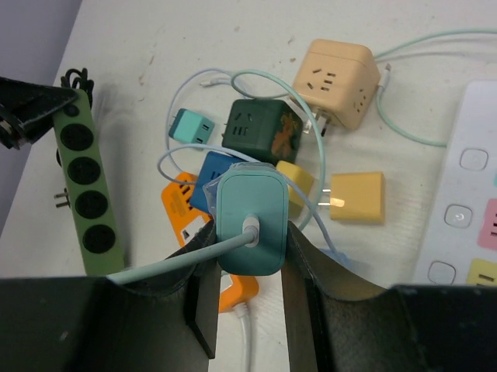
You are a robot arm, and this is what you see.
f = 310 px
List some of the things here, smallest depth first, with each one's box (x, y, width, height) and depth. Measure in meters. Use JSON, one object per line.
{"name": "white power strip", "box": [412, 81, 85, 204], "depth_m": 0.206}
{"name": "beige cube power adapter", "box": [293, 40, 88, 89], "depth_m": 0.249}
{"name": "yellow charger", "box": [319, 172, 66, 51], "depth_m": 0.254}
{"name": "dark green cube adapter", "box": [222, 99, 81, 67], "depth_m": 0.274}
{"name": "yellow charger", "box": [276, 160, 39, 59], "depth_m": 0.277}
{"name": "blue charger", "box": [189, 151, 54, 63], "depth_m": 0.294}
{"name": "white cable", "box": [233, 302, 19, 70], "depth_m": 0.301}
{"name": "orange power strip", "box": [162, 172, 49, 75], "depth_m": 0.336}
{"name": "white cable", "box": [165, 67, 81, 117], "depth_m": 0.400}

